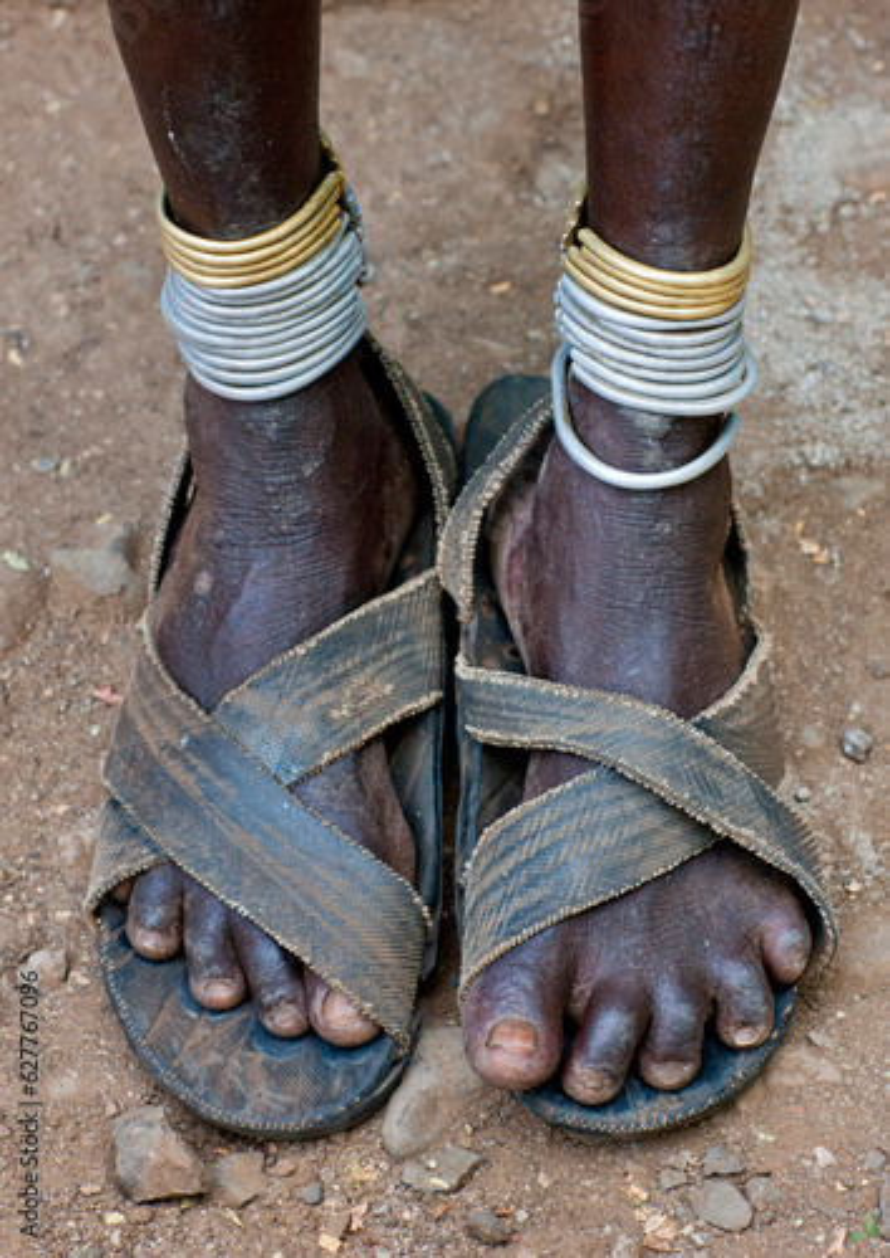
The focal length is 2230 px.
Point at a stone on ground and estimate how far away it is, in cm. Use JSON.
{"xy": [428, 1093], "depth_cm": 63.0}
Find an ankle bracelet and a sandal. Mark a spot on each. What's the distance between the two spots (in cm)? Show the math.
Ankle bracelet: pixel (649, 343), depth ≈ 60.4 cm
Sandal: pixel (277, 836), depth ≈ 63.5 cm
Offset in the image plane ≈ 17.1 cm
Depth offset = 63.5 − 60.4 = 3.1 cm
Straight-line distance = √(offset in the image plane² + depth offset²) = √(17.1² + 3.1²) = 17.4 cm
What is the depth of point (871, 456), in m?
0.81
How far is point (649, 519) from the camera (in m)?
0.64
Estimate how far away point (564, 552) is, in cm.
65.9
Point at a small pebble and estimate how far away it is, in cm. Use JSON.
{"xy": [443, 1171], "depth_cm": 61.3}
